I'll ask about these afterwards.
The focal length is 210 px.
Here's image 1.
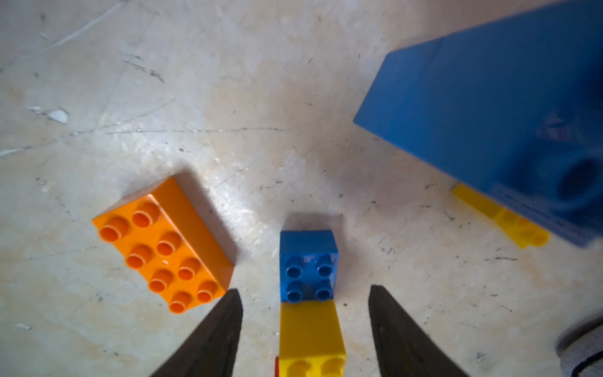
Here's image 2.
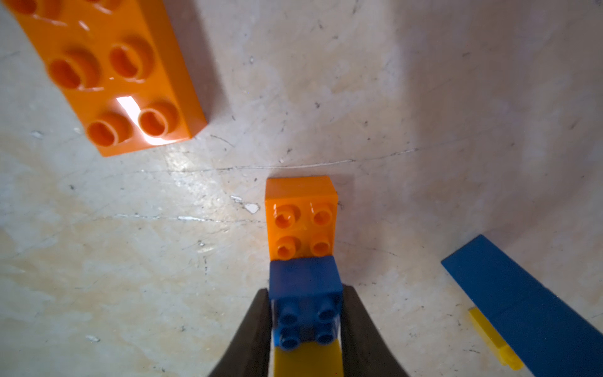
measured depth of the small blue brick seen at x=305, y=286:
8.4 centimetres
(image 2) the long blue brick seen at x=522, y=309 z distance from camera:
10.8 centimetres
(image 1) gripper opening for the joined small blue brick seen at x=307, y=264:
3.1 centimetres
